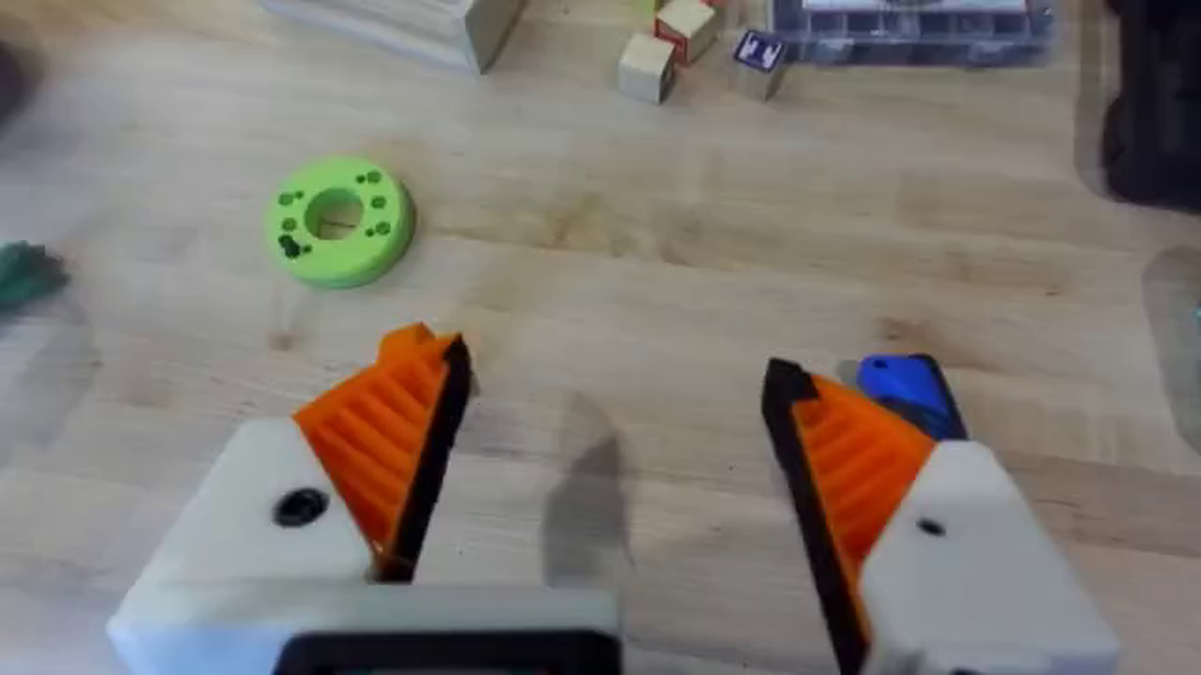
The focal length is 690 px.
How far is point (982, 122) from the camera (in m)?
0.464
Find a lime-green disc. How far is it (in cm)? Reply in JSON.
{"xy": [334, 263], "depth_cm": 42.2}
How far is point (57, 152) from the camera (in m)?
0.478
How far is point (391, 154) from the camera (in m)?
0.469
